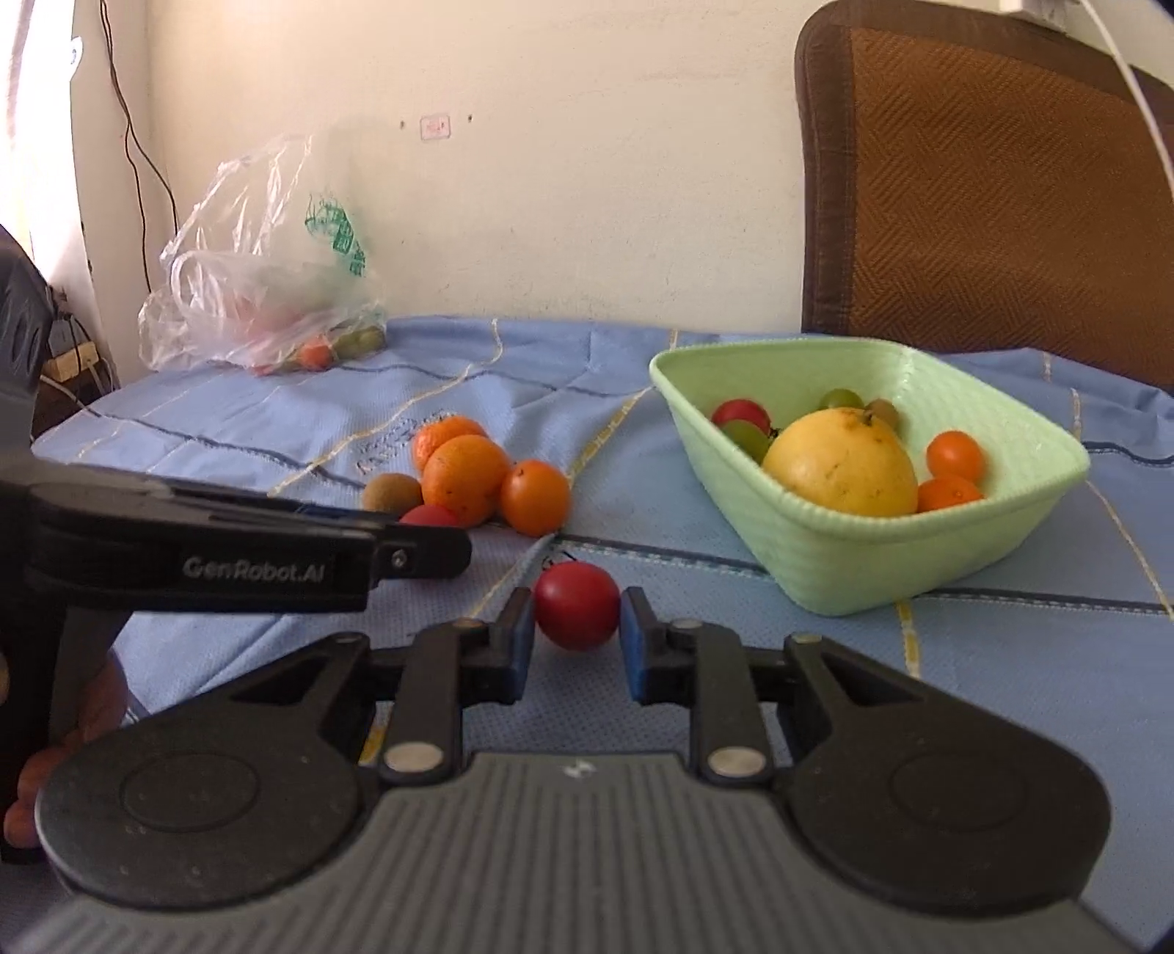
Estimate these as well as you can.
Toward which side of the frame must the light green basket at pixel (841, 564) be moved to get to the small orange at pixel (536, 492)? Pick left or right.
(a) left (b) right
a
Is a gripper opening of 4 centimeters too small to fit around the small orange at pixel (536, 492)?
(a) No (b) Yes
a
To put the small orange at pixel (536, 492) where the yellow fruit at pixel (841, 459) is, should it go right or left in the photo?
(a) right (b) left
a
